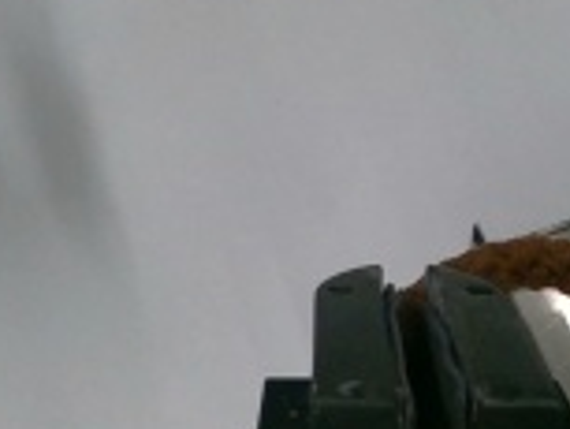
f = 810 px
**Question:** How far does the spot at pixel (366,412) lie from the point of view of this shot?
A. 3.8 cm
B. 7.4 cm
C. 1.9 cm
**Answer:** B

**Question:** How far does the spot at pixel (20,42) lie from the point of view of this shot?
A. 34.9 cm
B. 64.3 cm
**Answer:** A

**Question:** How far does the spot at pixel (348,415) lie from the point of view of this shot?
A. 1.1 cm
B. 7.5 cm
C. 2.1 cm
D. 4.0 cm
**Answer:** B

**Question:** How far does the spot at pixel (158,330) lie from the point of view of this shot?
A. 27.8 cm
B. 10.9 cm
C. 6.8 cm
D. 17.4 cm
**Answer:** A

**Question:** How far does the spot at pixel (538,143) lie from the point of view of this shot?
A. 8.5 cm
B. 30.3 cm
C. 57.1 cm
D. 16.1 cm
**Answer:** B

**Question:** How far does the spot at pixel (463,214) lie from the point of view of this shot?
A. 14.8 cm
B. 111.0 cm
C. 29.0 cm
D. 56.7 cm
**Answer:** C

